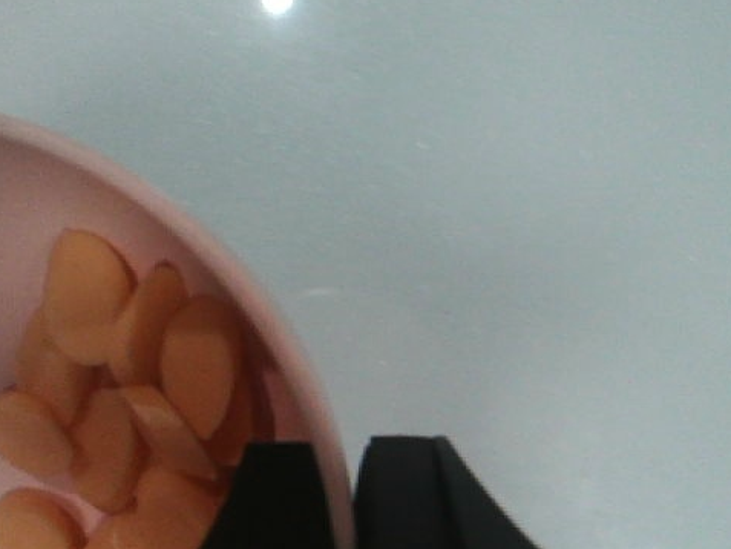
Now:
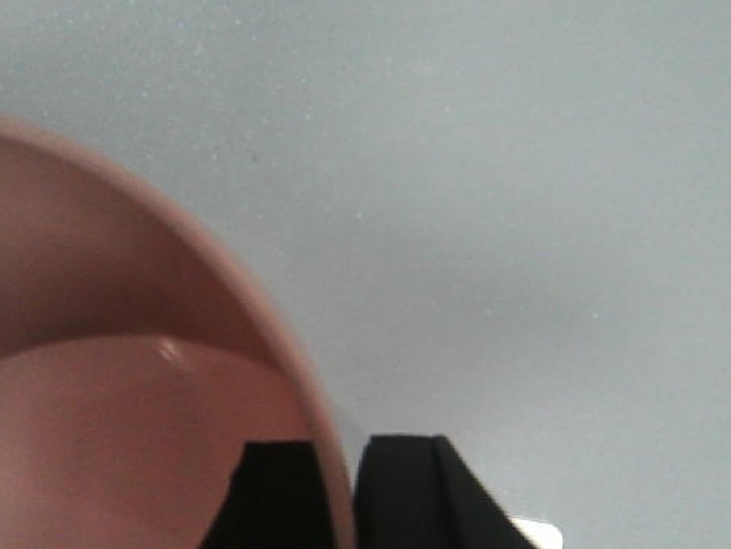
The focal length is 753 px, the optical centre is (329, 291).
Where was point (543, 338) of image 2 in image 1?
[704, 444]
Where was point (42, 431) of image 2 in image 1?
hidden
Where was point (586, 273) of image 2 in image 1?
out of view
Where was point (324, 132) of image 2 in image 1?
[507, 292]
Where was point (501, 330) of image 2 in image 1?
[668, 439]
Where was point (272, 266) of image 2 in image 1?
[474, 396]
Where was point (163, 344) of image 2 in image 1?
hidden
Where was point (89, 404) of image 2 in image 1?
hidden
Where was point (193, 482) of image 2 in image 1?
out of view
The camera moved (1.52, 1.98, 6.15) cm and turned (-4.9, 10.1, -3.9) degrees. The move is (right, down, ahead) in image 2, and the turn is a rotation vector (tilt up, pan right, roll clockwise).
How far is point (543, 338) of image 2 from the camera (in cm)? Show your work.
Same point in image 1: (704, 444)
Lens distortion: small
With the camera's turn undone = (704, 444) rotated by (4.9, -10.1, 3.9) degrees = (538, 389)
Parallax in y = 389 - 338 = 51 px
Pixels from centre = 389 - 291 = 98 px
Depth = (focal length * move down - pixels from centre * move ahead) / parallax = (753 * 1.98 - 98 * 6.15) / 51 = (1490.94 - 602.7) / 51 = 888.24 / 51 = 17.4 cm
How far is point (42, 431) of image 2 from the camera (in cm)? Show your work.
Same point in image 1: hidden, so can't triangulate
Depth ≈ 16.8 cm
